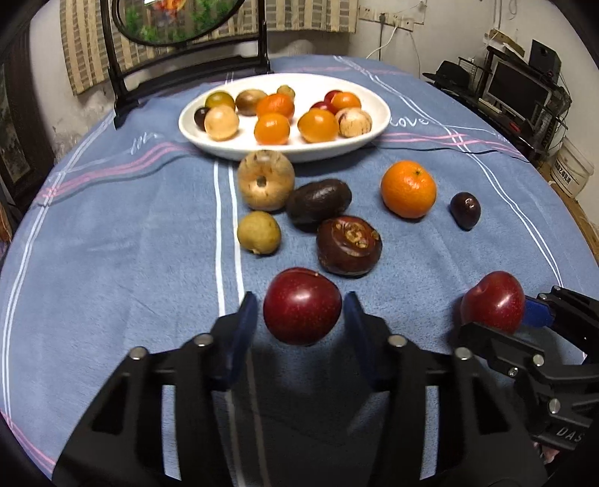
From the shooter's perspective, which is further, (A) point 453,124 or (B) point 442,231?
(A) point 453,124

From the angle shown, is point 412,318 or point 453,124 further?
point 453,124

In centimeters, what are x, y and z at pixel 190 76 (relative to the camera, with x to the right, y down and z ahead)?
(-23.8, -35.3, 37.3)

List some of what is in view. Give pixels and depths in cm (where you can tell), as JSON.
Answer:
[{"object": "white oval plate", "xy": [195, 131]}, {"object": "mandarin", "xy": [407, 189], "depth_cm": 14.9}, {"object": "longan", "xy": [258, 232], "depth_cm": 13.8}, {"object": "red plum", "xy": [301, 305], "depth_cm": 9.6}, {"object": "beige holed fruit", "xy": [265, 180], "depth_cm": 15.9}, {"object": "water chestnut", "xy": [349, 245]}]

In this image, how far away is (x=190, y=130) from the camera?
218 mm

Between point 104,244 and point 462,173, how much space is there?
377 millimetres

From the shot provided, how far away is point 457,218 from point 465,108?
1.453ft

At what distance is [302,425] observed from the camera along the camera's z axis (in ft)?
0.287

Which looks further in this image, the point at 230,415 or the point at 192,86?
the point at 192,86

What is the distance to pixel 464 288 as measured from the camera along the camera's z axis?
13.0cm

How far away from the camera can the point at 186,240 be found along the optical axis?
0.156 meters

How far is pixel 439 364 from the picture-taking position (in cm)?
6.3

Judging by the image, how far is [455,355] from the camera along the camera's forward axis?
0.062m

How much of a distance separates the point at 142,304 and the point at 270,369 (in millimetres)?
96

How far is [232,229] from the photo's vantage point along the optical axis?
16.4cm

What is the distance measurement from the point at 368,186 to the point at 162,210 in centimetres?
18.1

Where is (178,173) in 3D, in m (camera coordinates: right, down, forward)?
(-0.118, -0.062, 0.198)

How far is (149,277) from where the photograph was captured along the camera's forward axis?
5.37 inches
